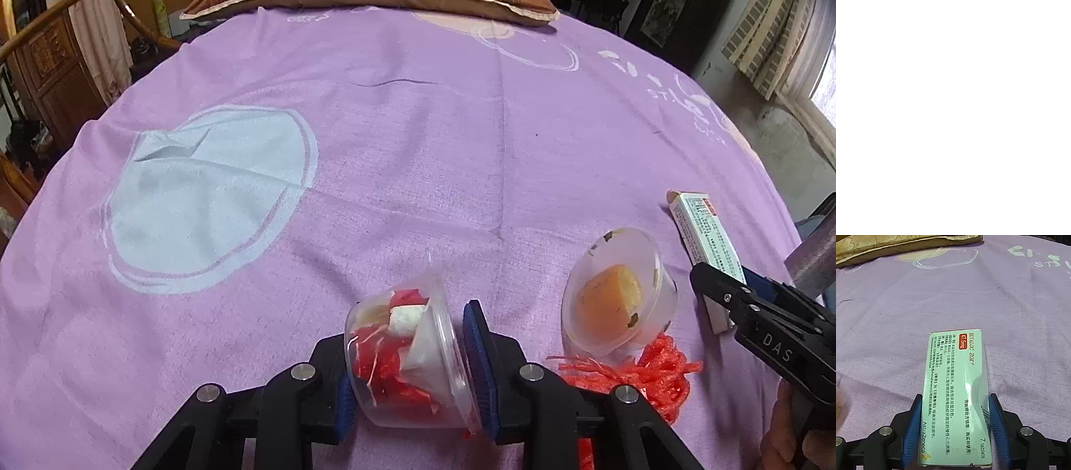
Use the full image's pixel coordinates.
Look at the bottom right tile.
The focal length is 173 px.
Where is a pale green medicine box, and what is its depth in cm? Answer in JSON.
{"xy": [956, 377], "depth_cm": 11.2}
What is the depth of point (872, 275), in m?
0.32
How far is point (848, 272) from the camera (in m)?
0.38
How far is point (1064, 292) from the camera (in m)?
0.21
